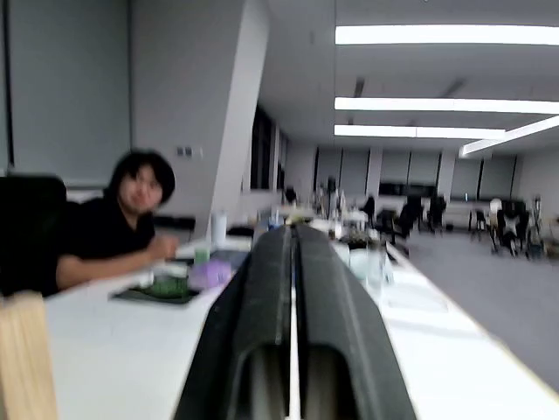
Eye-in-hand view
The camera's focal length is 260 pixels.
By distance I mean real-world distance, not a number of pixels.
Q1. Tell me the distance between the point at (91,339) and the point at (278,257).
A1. 644 millimeters.

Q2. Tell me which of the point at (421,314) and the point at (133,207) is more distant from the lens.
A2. The point at (133,207).

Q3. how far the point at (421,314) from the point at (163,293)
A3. 738 millimeters.

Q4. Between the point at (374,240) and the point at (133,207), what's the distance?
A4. 886 millimeters.

